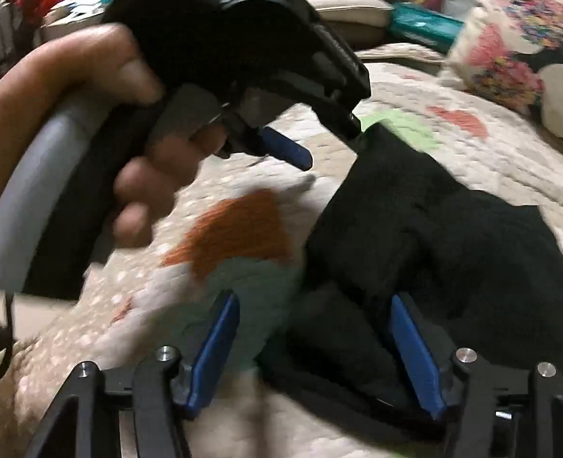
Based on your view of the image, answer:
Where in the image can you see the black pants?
[437,243]

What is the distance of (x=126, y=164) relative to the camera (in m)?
0.092

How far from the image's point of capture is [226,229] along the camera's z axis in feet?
0.711

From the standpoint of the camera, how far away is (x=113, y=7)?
73mm

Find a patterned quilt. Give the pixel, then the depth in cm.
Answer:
(269, 439), 12.4 cm

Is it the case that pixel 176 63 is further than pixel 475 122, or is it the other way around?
pixel 475 122

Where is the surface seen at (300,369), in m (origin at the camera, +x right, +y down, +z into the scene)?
(0.008, 0.067, 0.130)

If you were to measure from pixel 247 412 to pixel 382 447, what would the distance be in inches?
2.93

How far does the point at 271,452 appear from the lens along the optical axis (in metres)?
0.120

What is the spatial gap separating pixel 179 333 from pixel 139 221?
0.097 metres

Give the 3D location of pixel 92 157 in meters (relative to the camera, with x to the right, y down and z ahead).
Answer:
(-0.062, -0.022, 0.080)

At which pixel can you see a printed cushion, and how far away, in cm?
(542,65), 26.0 cm

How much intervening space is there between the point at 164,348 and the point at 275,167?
0.207 metres

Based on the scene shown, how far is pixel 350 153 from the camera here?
267 millimetres

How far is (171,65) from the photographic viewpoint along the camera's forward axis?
0.333 ft

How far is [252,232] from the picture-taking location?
0.697 feet

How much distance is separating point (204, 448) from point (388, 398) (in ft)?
0.319

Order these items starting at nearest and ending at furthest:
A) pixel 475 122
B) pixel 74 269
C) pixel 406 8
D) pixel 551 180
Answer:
pixel 74 269 → pixel 551 180 → pixel 475 122 → pixel 406 8

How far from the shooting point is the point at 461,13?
1.672 ft

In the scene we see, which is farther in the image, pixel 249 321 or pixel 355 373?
pixel 249 321
